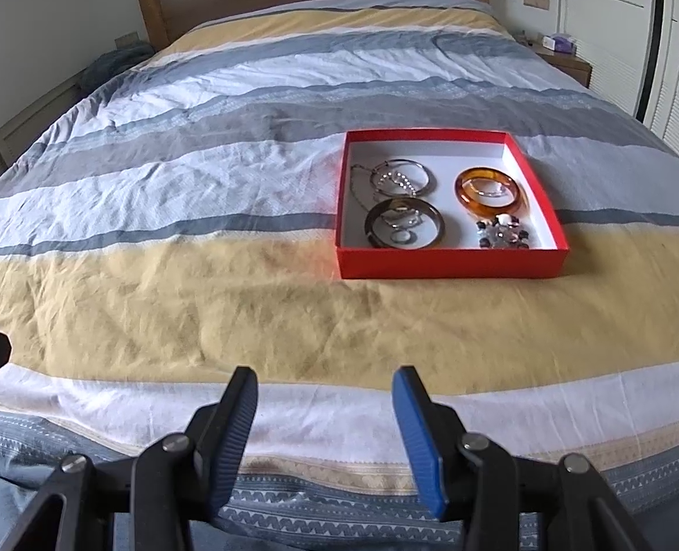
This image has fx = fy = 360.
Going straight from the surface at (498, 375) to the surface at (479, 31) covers 55 inches.
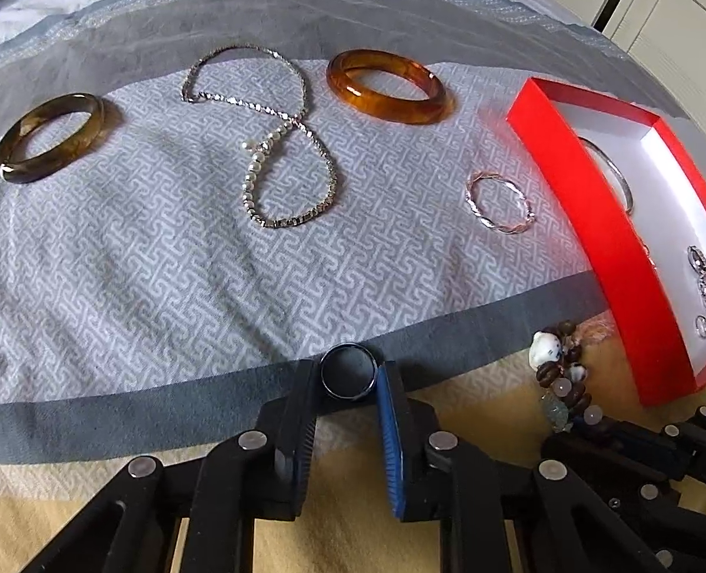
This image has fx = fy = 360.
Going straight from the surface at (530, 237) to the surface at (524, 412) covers 3 inches.
